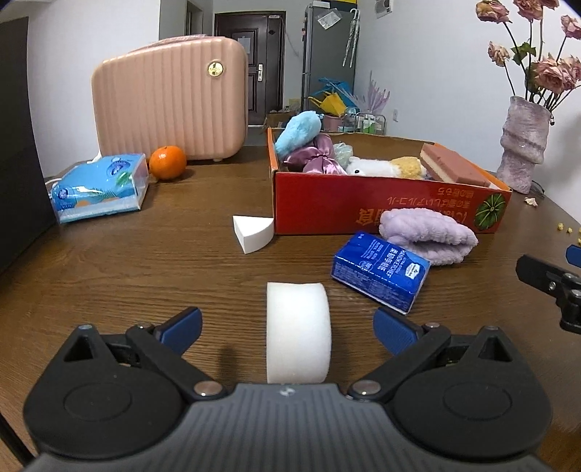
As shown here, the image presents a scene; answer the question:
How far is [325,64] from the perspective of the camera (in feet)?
8.077

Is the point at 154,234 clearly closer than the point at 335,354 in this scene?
No

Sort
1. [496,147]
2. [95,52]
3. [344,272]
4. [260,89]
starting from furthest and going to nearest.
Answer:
1. [260,89]
2. [95,52]
3. [496,147]
4. [344,272]

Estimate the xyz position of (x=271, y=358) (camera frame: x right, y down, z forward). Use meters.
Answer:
(-0.007, 0.051, 0.112)

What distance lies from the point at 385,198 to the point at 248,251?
151mm

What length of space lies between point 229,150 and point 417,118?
4.670ft

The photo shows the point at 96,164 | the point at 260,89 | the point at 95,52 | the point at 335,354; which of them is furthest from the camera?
the point at 260,89

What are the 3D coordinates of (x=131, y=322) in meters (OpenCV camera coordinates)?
(-0.123, 0.063, 0.182)

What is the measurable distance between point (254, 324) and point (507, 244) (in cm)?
36.1

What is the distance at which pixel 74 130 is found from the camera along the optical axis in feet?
7.101

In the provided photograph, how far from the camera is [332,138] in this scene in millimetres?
447

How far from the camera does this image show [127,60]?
33.8 cm

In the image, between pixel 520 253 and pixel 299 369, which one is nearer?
pixel 299 369

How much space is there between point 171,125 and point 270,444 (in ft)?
1.642

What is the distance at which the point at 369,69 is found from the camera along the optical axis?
2100mm

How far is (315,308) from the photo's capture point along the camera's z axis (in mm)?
121

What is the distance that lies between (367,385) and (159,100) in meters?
0.506

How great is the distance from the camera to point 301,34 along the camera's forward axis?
3534mm

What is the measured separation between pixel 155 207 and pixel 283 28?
4.693 metres

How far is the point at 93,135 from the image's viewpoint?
2250 millimetres

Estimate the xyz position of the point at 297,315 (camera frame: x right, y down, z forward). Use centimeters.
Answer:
(0.4, 3.2, 11.8)

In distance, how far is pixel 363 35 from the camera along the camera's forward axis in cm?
206.6

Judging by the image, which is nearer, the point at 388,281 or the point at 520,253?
the point at 388,281
